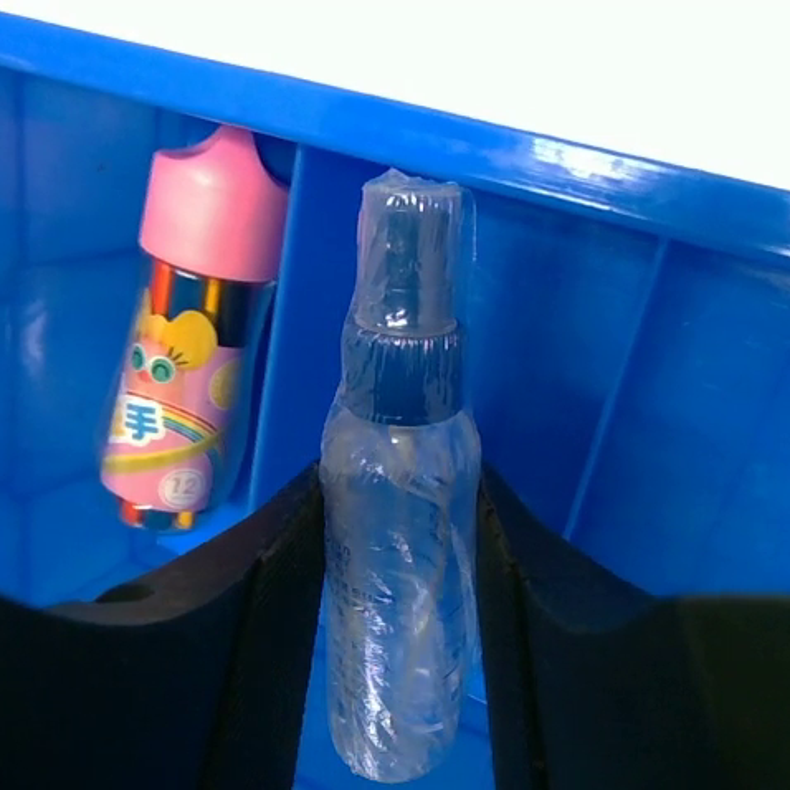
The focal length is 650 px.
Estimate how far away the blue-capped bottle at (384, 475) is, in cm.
12.8
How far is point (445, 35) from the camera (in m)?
0.18
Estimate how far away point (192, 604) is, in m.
0.07
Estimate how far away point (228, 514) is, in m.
0.26
